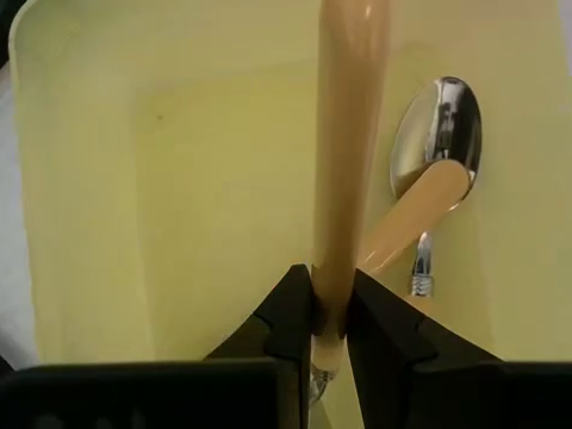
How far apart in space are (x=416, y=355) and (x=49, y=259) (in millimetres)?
192

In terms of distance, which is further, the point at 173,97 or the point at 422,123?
the point at 173,97

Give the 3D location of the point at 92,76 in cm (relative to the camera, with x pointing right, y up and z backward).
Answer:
(-9.8, 6.9, -19.5)

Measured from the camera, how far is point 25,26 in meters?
0.199

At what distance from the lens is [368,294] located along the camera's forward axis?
0.085 metres

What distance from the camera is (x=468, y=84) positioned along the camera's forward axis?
0.596ft

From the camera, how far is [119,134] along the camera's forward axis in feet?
0.633

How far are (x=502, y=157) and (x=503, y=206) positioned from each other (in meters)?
0.023

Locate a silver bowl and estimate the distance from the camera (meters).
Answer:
(431,156), 0.162 meters

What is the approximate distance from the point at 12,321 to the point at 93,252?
2.41 inches

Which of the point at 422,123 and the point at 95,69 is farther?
the point at 95,69

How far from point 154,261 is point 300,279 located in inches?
4.52

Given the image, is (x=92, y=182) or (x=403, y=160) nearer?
(x=403, y=160)

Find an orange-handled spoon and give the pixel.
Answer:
[350, 143]

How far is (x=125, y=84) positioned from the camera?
0.194 m

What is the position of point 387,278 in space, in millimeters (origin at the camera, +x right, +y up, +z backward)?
(46, -29, -174)

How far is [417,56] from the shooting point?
185 millimetres

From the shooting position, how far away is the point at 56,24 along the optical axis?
199 mm

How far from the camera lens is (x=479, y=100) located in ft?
0.595
